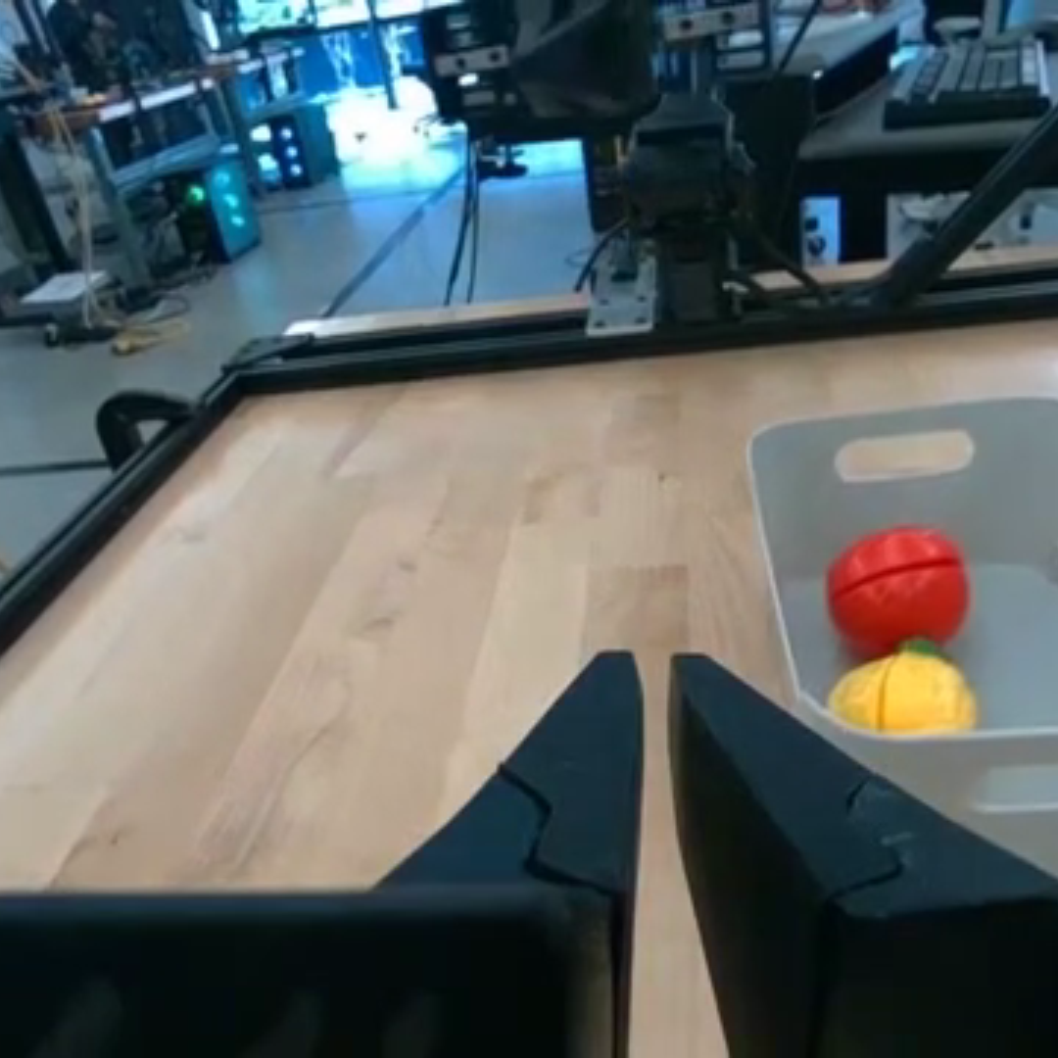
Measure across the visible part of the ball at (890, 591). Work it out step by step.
Actual size ≈ 5.3 cm
Edges: (827, 604), (965, 576)
Size in pixels = √((965 - 827)² + (604 - 576)²) = 141 px
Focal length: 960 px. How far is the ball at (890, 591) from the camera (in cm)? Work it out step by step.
Distance from the camera = focal length · actual size / size in pixels = 960 · 5.3 / 141 = 36.1 cm
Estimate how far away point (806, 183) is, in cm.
98.7
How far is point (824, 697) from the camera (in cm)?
37.4
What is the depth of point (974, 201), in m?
0.653
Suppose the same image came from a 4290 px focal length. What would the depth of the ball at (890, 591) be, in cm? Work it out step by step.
Distance from the camera = focal length · actual size / size in pixels = 4290 · 5.3 / 141 = 161.3 cm
